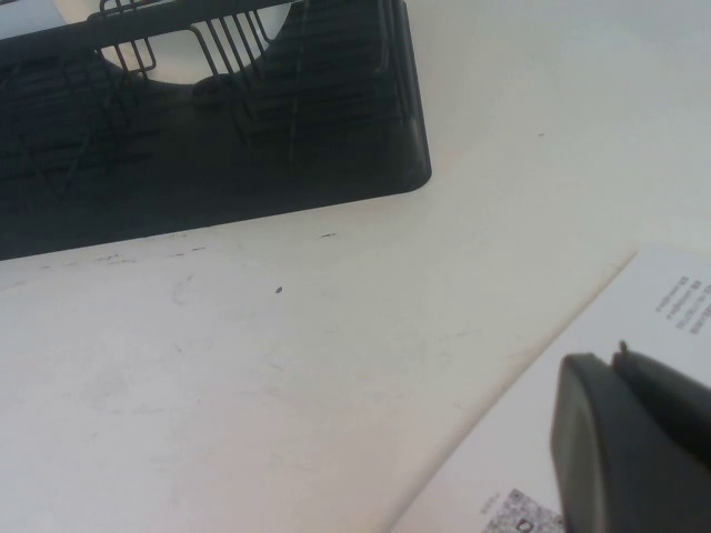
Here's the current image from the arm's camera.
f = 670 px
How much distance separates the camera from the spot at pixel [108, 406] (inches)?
Looks like 12.4 in.

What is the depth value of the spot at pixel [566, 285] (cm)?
31.3 cm.

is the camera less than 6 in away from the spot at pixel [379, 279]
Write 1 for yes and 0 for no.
0

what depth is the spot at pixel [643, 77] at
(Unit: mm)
427 mm from the camera.

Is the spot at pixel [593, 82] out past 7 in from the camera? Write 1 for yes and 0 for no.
1

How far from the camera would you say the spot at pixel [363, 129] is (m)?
Approximately 0.417 m.

